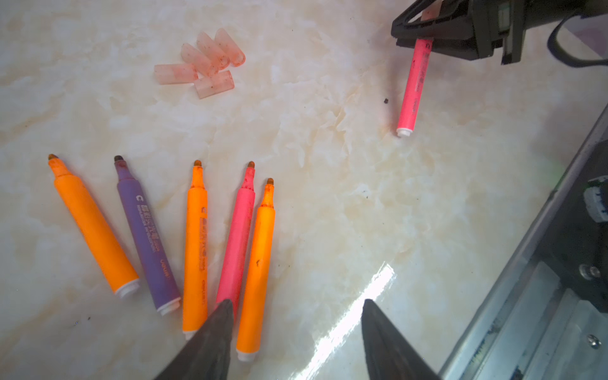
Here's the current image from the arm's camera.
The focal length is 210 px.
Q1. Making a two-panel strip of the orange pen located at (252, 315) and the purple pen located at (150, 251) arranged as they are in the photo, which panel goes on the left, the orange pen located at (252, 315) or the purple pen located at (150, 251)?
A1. the purple pen

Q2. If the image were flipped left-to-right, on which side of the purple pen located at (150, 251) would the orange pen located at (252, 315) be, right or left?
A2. left

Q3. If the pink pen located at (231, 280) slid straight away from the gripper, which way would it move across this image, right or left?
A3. left

